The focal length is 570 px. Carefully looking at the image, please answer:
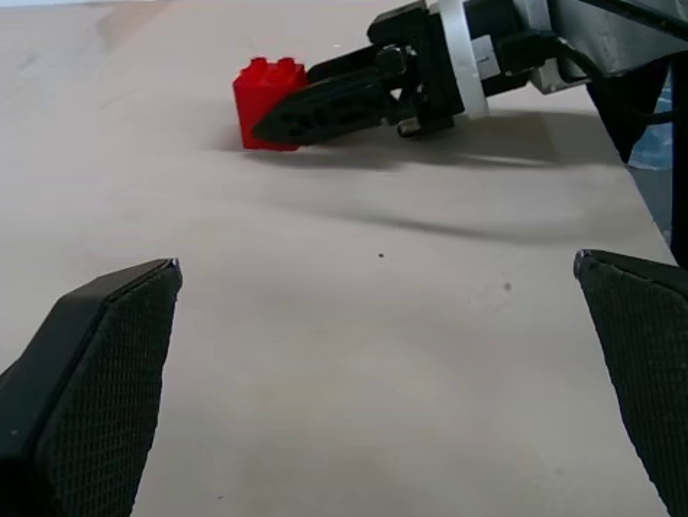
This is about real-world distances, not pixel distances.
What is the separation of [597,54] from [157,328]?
235mm

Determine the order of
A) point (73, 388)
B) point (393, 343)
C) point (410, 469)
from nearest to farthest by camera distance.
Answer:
point (73, 388) < point (410, 469) < point (393, 343)

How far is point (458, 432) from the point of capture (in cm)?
15.4

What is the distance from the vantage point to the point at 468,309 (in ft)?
0.631

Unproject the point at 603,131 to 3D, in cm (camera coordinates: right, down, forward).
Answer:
(13.1, -6.5, 28.9)

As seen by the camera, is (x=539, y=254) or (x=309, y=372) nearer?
(x=309, y=372)

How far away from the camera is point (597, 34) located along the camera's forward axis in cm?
24.5

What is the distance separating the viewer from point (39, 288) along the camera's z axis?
0.213m

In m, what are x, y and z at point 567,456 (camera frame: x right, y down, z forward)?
(0.056, 0.050, 0.146)

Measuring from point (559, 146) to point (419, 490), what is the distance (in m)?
0.196

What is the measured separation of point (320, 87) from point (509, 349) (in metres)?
0.152

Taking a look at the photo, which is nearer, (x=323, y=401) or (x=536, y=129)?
(x=323, y=401)

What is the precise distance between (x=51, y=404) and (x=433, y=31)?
23.7 cm

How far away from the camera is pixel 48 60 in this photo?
0.441m

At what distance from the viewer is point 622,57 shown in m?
0.246

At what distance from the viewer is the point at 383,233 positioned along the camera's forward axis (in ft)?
0.755

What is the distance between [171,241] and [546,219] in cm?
15.3

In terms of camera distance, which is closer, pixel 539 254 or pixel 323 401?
pixel 323 401

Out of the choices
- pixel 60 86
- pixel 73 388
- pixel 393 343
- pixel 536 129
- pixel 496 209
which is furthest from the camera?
pixel 60 86

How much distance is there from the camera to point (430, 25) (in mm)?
253

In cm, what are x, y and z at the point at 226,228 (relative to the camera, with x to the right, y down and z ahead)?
(-4.9, -1.3, 23.9)

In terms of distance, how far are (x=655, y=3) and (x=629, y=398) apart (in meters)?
0.214

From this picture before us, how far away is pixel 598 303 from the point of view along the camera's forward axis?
0.094 meters
